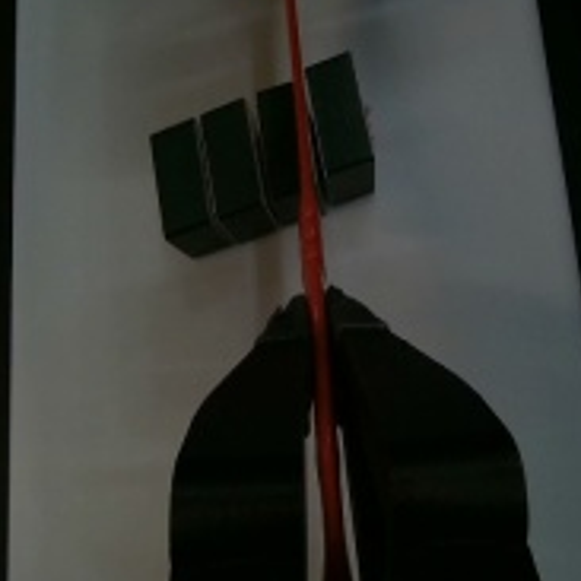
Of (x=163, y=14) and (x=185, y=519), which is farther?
(x=163, y=14)

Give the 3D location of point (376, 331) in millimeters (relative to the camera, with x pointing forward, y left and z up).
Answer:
(109, -19, -7)

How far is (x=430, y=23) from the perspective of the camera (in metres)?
0.248

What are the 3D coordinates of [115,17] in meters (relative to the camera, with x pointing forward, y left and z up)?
(0.281, 0.101, 0.118)

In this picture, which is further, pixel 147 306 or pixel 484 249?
pixel 147 306

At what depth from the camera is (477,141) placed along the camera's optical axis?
0.237 metres

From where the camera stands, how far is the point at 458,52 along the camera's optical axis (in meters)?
0.244

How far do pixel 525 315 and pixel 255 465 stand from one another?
18.8 centimetres

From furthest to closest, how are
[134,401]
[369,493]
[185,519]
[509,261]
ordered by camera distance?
[134,401] > [509,261] > [369,493] > [185,519]

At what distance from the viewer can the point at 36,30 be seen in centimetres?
29.0

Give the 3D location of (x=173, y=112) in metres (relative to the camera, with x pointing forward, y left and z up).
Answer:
(0.268, 0.064, 0.073)

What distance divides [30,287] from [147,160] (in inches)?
3.25

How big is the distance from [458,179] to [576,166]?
0.175ft

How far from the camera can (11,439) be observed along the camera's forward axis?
10.28 inches

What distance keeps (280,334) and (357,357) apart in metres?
0.019

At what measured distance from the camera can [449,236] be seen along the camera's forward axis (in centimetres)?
23.4

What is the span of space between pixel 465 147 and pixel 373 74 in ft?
0.177

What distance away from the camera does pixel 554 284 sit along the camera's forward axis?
22.3cm

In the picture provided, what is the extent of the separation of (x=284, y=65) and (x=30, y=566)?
23.0 centimetres

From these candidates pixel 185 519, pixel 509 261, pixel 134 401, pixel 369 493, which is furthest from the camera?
pixel 134 401

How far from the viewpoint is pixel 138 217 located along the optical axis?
0.264 meters

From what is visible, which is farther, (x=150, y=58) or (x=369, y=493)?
(x=150, y=58)

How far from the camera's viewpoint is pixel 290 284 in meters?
0.245
